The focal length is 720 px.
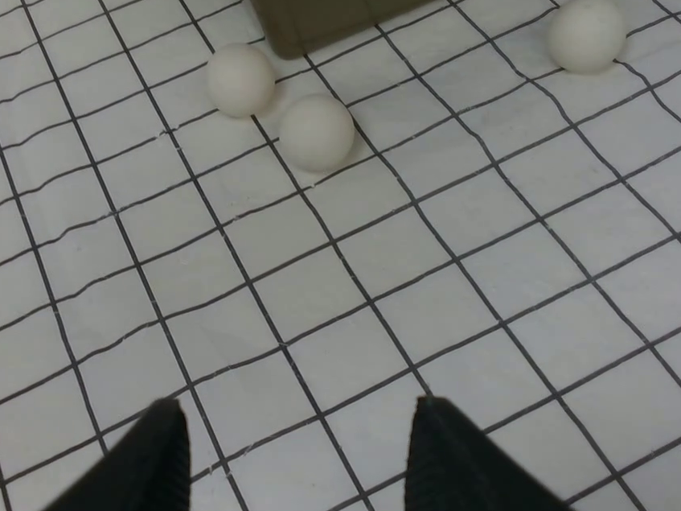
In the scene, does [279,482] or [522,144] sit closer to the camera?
[279,482]

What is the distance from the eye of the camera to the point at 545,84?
423mm

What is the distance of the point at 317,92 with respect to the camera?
0.431 meters

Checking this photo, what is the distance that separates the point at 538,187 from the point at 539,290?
0.198ft

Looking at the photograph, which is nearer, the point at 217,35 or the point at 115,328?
the point at 115,328

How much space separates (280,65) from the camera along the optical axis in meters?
0.445

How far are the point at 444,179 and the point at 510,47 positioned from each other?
0.337ft

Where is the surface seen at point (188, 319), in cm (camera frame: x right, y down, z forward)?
(-7.6, 3.2, 35.9)

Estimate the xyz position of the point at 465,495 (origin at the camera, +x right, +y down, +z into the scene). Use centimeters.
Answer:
(1.5, 2.9, 8.9)

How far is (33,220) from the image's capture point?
0.397 metres

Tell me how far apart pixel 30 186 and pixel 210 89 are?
0.118 m

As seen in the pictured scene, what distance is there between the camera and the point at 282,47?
0.436 meters

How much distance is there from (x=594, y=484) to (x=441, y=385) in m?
0.074

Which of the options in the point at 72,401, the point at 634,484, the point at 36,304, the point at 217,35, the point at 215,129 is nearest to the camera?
the point at 634,484

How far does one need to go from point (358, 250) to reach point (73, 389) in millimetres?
157

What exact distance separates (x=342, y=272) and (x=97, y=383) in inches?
5.23

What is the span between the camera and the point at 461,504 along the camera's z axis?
0.090m

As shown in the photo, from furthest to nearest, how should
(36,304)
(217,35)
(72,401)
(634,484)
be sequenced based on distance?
(217,35) > (36,304) > (72,401) > (634,484)

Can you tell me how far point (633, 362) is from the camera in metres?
0.337

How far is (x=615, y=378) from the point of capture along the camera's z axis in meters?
0.334

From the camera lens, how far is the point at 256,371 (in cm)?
34.3

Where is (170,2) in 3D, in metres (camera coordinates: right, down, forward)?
(-0.113, -0.169, 0.482)

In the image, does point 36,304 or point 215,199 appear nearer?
point 36,304
